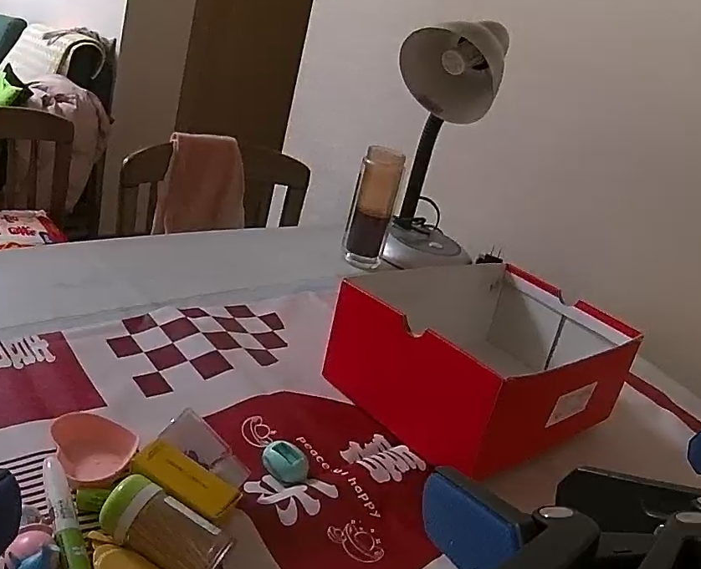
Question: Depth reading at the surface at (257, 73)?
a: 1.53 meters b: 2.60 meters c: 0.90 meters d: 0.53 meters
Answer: b

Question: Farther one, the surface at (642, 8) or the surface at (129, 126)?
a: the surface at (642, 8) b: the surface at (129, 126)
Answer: b

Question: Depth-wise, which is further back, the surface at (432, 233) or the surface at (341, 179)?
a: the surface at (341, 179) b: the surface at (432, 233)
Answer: a

